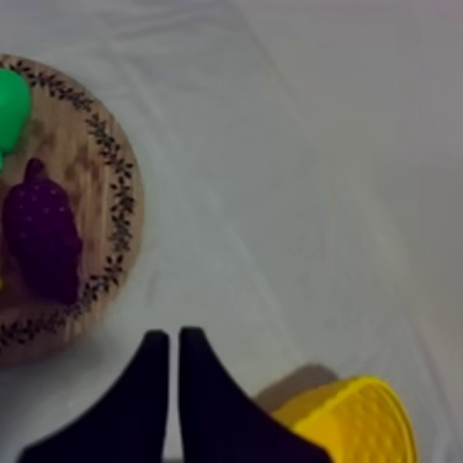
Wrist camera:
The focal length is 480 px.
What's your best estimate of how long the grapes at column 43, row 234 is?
11.0 centimetres
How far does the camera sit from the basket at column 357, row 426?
48.2 centimetres
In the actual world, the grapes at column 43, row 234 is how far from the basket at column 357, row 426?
38.8 centimetres
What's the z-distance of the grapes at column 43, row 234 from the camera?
37.9 centimetres
